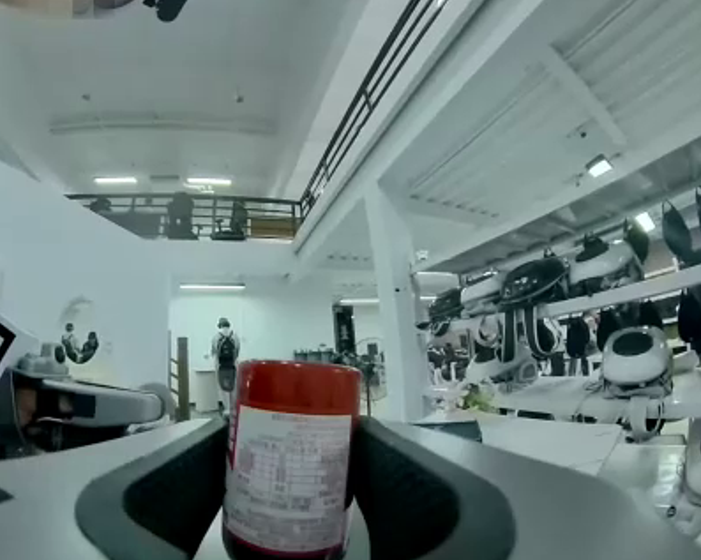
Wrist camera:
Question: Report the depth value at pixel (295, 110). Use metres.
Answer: 4.90 metres.

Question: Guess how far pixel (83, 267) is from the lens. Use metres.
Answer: 1.76 metres.

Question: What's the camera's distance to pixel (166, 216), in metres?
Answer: 3.82 metres.

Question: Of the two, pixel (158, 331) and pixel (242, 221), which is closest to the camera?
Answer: Pixel (158, 331).

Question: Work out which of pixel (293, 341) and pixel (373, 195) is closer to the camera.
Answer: Pixel (373, 195).

